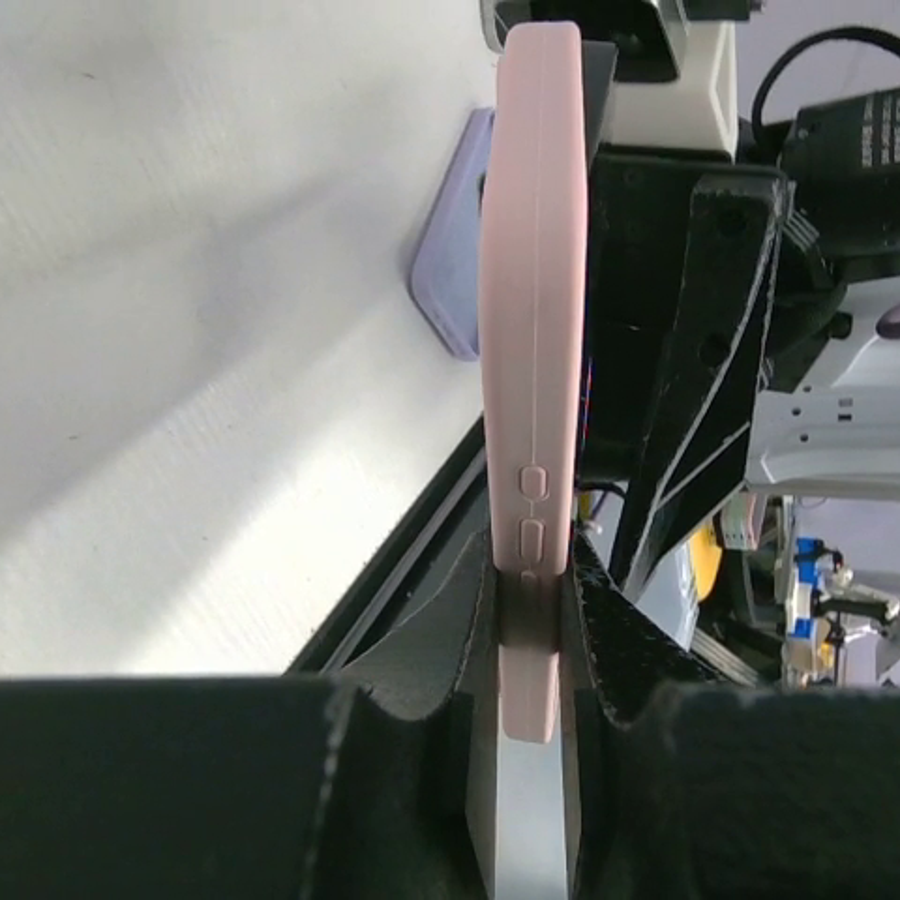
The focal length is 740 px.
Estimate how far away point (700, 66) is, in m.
0.189
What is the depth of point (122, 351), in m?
0.237
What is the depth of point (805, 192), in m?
0.257
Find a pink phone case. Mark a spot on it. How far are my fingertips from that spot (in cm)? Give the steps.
Where the fingertips would meet: pixel (532, 546), depth ≈ 14.9 cm
Pink phone case: pixel (533, 197), depth ≈ 8.9 cm
Ahead = object depth − fingertip depth = 8.9 − 14.9 = -6.0 cm
Right of the fingertips ≈ 0.1 cm
Down from the fingertips ≈ -4.9 cm
Straight-line distance = √(ahead² + right² + down²) = √((-6.0)² + 0.1² + (-4.9)²) = 7.7 cm
